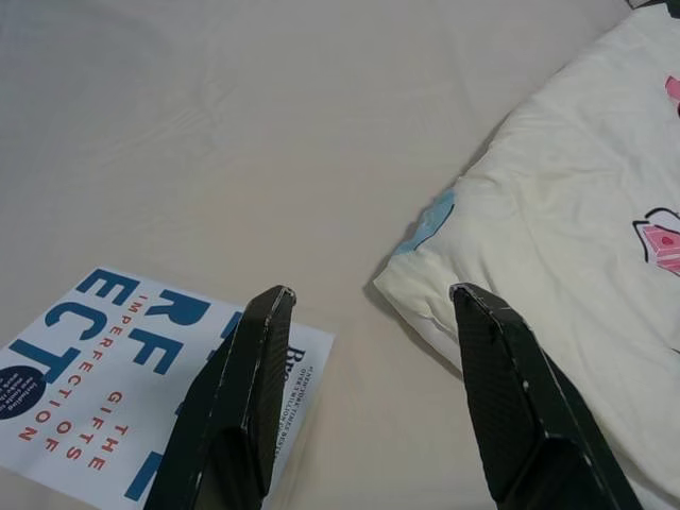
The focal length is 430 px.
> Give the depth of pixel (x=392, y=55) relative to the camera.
47.7 cm
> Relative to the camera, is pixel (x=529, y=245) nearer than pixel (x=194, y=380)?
nope
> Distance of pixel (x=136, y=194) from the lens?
37.9 cm
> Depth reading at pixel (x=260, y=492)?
7.7 cm
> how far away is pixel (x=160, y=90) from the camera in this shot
44.9 cm
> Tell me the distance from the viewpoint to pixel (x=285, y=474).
27.0 cm
